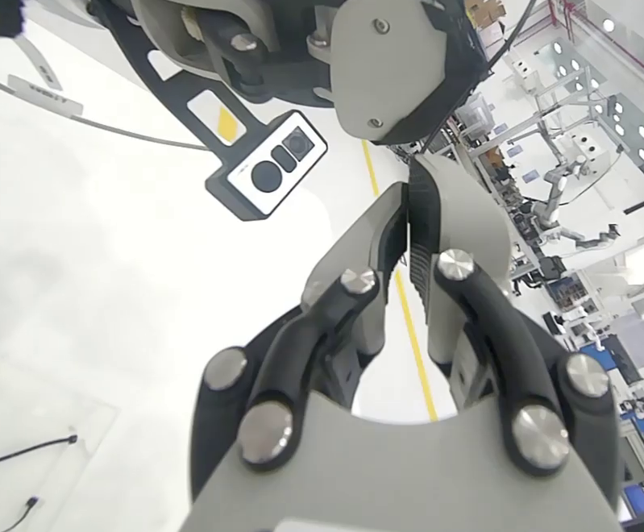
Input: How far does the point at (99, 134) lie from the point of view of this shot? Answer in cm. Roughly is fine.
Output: It's roughly 45 centimetres from the lens.
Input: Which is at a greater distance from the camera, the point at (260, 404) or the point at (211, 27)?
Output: I'd go with the point at (211, 27).
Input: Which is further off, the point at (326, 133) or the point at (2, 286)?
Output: It's the point at (326, 133).
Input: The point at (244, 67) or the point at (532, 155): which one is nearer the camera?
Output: The point at (244, 67), I think.
